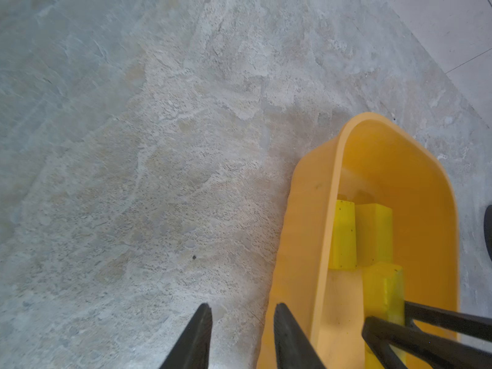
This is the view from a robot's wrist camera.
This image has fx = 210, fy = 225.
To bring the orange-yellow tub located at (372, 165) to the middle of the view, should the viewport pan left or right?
right
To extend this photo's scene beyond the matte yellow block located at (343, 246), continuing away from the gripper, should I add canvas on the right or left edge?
right
